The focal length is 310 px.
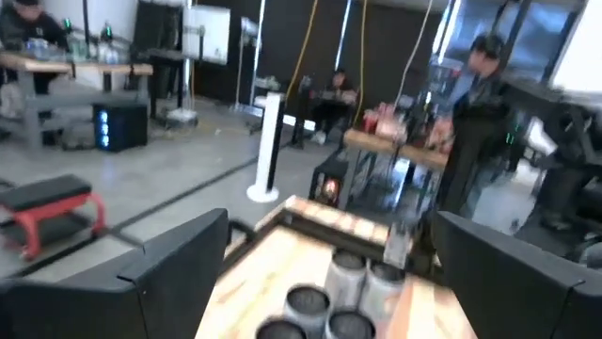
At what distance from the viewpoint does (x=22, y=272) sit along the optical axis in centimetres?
155.4

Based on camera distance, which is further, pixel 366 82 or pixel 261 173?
pixel 366 82

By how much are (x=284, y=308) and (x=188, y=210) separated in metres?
2.24

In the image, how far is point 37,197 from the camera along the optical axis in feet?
5.21

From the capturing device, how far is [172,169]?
3.06 meters

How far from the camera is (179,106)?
4.64 m

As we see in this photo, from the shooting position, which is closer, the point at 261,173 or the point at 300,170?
the point at 261,173

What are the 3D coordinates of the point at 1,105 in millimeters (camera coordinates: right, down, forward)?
(-2782, -611, 2778)

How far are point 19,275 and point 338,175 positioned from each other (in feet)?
6.35

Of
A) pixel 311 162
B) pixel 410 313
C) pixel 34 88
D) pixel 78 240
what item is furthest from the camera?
pixel 311 162

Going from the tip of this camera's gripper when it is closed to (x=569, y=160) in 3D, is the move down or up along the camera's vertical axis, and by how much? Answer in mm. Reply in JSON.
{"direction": "up", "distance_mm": 33}

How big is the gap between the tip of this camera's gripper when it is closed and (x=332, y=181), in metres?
2.22

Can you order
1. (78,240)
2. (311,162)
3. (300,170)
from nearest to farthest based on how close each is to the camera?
(78,240)
(300,170)
(311,162)

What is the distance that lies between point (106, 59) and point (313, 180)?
250.2 centimetres

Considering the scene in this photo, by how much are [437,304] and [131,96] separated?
3631mm

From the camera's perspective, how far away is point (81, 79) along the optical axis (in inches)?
125.62

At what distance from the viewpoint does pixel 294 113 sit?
4593mm

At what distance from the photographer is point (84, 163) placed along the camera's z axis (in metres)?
2.81

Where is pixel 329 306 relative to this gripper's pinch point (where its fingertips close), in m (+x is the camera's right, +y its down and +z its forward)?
(0.020, 0.140, 0.251)

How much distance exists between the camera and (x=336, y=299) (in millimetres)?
452

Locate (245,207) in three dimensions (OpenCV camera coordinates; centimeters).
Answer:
(-49.4, 29.9, 260.1)

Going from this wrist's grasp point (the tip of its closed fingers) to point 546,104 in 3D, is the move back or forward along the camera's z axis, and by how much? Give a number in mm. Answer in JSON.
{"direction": "forward", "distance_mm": 288}

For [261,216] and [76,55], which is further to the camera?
[76,55]

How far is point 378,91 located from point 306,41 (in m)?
1.25

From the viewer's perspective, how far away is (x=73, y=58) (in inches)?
109.51

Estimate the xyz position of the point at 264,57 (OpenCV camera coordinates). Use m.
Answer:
(-0.593, -1.734, 4.605)

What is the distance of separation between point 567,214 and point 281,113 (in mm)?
2390
